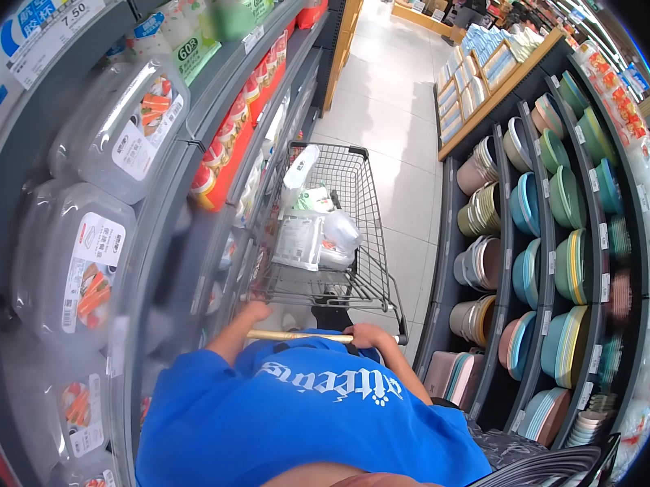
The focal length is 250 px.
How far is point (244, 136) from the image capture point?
62.7 centimetres

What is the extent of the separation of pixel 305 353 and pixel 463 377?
3.871ft

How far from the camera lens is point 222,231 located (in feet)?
2.08

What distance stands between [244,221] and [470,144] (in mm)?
1780

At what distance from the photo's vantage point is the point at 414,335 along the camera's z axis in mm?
1693

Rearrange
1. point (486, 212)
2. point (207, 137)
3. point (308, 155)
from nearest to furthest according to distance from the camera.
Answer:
point (207, 137) < point (308, 155) < point (486, 212)

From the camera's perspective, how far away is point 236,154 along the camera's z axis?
611mm

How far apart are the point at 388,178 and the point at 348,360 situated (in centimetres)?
171.8

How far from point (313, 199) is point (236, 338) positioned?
84.3 cm

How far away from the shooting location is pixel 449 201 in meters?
1.83

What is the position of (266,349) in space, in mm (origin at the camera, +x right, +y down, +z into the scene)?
(-154, 285, 616)

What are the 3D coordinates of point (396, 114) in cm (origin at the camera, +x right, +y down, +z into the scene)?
(72.4, -128.2, 218.0)

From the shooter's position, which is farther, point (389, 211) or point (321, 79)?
point (389, 211)

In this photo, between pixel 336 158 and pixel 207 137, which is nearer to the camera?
pixel 207 137

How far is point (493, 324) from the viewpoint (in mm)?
1060

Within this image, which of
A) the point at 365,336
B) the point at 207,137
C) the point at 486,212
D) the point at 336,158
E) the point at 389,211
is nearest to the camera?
the point at 207,137

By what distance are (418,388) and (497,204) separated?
131.9 centimetres

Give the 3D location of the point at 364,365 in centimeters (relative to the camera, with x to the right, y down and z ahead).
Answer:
(7.3, 21.6, 40.6)

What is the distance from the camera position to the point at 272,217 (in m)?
1.29

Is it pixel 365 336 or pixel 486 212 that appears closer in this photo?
pixel 365 336

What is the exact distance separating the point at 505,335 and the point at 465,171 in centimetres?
132.5

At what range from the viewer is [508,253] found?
1117 mm

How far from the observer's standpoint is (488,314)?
1.22 meters
